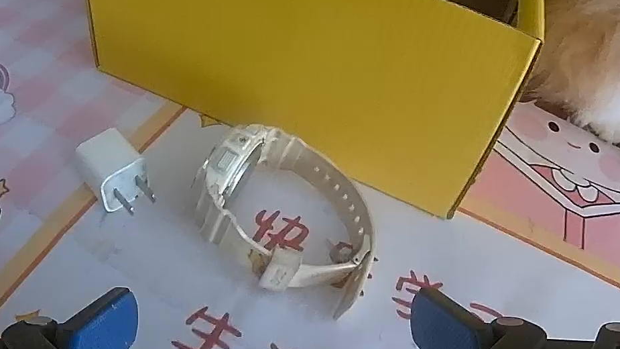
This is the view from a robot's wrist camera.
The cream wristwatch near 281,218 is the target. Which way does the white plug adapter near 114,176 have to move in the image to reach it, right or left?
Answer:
right
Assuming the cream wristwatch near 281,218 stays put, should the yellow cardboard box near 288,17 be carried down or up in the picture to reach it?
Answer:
down
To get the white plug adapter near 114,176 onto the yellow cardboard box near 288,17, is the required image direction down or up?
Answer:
up
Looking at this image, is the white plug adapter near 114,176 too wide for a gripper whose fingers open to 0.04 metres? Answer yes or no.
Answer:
no
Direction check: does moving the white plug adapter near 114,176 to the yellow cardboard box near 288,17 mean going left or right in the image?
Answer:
right
